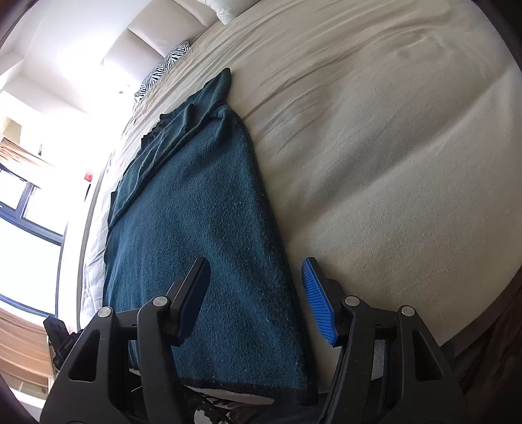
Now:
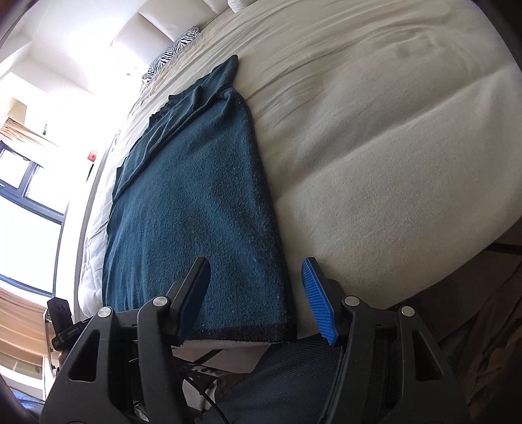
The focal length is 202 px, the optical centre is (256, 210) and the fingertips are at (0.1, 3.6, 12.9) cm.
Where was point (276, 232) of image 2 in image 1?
[292, 288]
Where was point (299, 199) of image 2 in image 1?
[316, 244]
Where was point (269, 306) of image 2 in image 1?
[286, 370]
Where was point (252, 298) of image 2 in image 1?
[267, 358]
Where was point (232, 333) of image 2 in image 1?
[247, 389]
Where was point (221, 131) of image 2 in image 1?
[217, 157]
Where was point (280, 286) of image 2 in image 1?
[299, 352]
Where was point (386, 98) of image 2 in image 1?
[407, 114]
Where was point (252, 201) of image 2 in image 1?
[260, 247]
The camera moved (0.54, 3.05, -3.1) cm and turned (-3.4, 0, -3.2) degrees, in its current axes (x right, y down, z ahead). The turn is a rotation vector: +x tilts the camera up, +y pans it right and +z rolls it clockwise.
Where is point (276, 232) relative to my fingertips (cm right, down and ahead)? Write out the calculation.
Same point in image 1: (292, 288)
Lens distortion: too large to triangulate
Estimated depth ≈ 18.1 cm
Right of the camera = (x - centre x) * depth / focal length = (276 - 256) * 18.1 / 202 = 1.8 cm
Down from the camera = (y - centre y) * depth / focal length = (232 - 210) * 18.1 / 202 = 2.0 cm
From the fingertips = (right, down, depth) - fingertips = (1.8, 2.0, 18.1) - (0.1, 3.6, 12.9) = (1.7, -1.6, 5.2) cm
Is that point where the fingertips would close? no
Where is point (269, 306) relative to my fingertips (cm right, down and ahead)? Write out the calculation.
Same point in image 1: (286, 370)
Lens distortion: too large to triangulate
Estimated depth ≈ 15.3 cm
Right of the camera ≈ 1.1 cm
Down from the camera ≈ 8.0 cm
From the fingertips = (right, down, depth) - fingertips = (1.1, 8.0, 15.3) - (0.1, 3.6, 12.9) = (1.0, 4.4, 2.4) cm
Is that point where the fingertips would close? no
